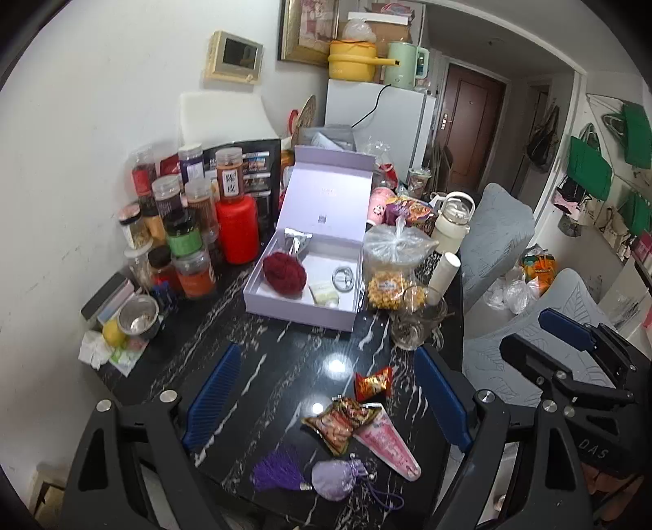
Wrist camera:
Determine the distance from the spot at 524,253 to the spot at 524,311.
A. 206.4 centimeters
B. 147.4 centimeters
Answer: B
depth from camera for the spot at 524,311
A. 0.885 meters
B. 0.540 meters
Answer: B
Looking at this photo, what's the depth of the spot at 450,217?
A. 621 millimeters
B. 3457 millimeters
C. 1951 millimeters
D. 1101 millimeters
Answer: A
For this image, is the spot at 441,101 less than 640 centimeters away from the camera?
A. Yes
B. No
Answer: A
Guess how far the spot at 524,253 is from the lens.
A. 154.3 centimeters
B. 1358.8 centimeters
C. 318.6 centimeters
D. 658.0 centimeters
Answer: A
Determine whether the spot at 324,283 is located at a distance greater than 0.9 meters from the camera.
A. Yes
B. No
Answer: B
